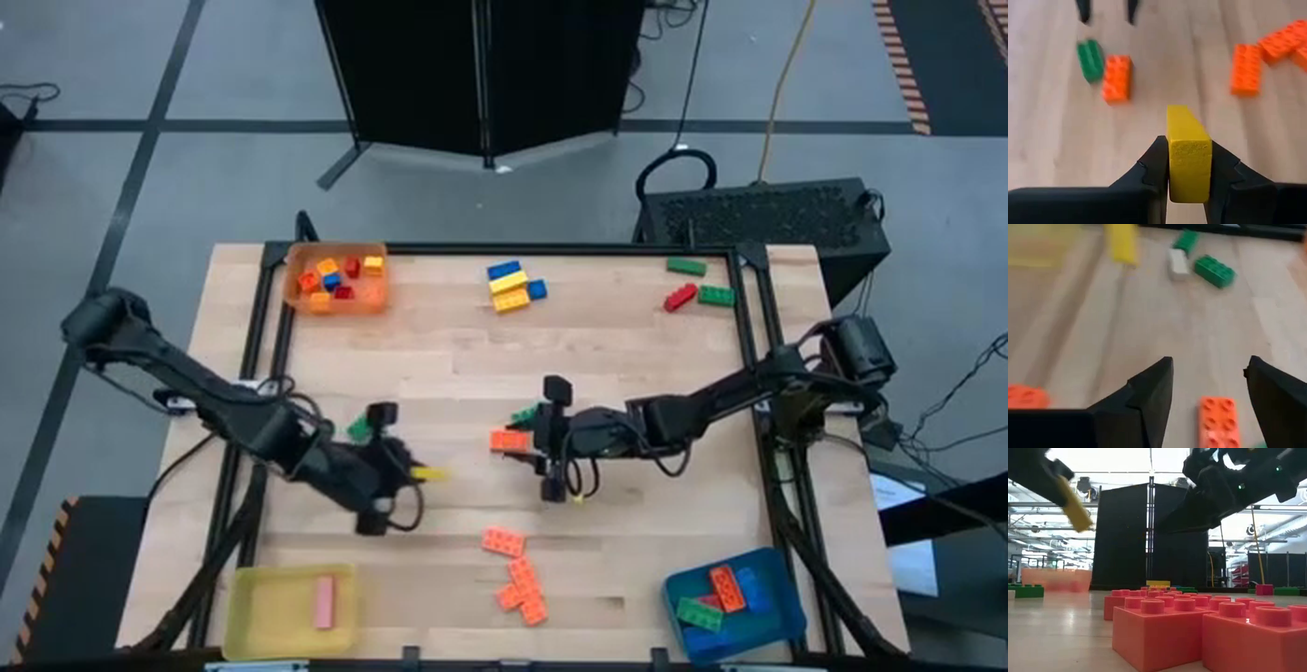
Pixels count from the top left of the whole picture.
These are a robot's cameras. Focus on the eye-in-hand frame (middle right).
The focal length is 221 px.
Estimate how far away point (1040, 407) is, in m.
0.181
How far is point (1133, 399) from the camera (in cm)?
6.3
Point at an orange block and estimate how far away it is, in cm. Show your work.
Pixel: (1219, 421)
Edge pixels: (1199, 422), (1237, 422)
Span in pixels = 1237 - 1199 = 38 px
Real span ≈ 3.1 cm
Depth = focal length * real span / span in pixels = 221 * 3.1 / 38 = 18.0 cm
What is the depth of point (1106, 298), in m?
0.294
